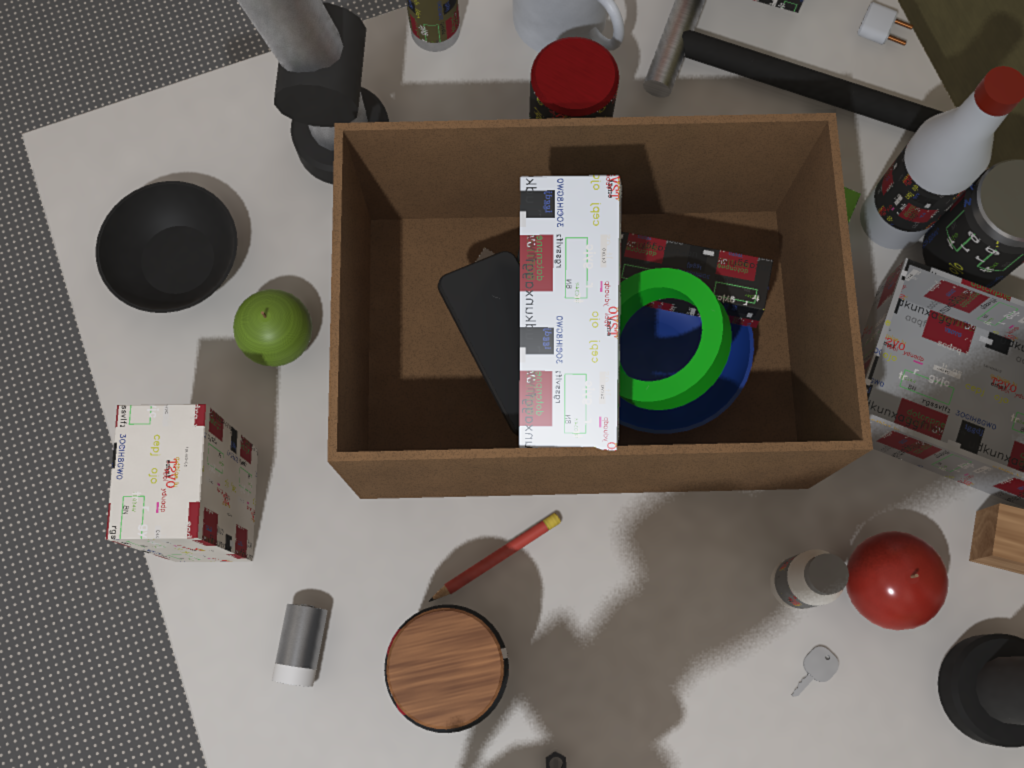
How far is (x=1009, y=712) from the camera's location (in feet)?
2.613

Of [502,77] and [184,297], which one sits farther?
[502,77]

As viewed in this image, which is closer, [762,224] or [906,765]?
[906,765]

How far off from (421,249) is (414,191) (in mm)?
65

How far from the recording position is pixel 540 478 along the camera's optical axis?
83.6cm

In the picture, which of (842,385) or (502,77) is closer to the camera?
(842,385)

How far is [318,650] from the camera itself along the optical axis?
863mm

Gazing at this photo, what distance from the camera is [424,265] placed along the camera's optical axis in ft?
3.165

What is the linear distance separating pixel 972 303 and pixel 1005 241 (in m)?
0.073

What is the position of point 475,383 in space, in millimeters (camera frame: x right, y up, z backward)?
(-32, 0, -937)

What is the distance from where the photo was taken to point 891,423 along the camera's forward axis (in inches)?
33.84

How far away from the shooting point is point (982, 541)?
0.883 metres

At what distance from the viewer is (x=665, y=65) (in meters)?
0.990

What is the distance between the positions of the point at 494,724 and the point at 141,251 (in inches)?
20.25

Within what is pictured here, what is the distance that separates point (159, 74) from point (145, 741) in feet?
3.836

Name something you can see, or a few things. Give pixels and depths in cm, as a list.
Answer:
- hammer (769, 72): 99.3 cm

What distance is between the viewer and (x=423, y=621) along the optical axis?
75.7cm

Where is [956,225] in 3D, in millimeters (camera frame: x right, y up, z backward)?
(368, 131, -893)
